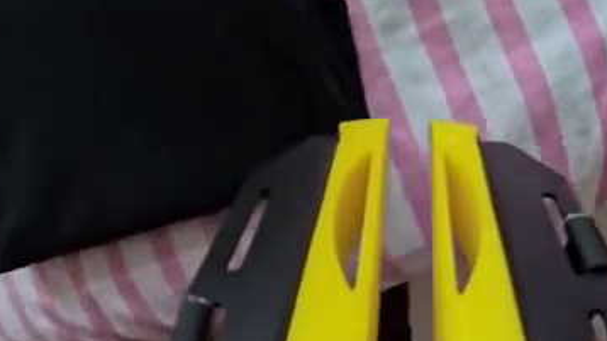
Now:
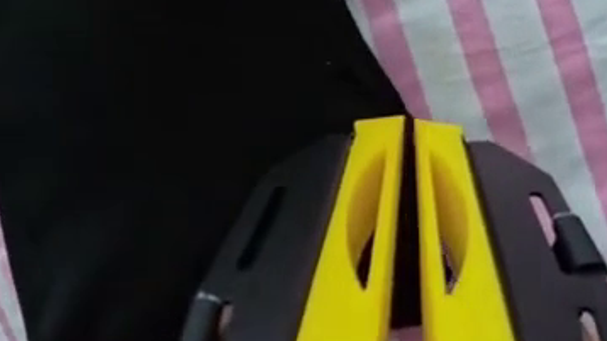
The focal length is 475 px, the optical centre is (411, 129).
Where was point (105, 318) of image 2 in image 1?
[62, 201]
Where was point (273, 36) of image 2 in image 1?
out of view
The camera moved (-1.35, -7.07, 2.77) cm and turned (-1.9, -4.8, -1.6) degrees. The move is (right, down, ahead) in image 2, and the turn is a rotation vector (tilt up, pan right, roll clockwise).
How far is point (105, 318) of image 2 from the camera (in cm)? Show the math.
Match in image 1: (62, 201)
Lens distortion: too large to triangulate
Estimated depth ≈ 20.5 cm
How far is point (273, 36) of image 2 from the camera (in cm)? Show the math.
Match in image 1: out of view, so can't triangulate
Estimated depth ≈ 18.6 cm
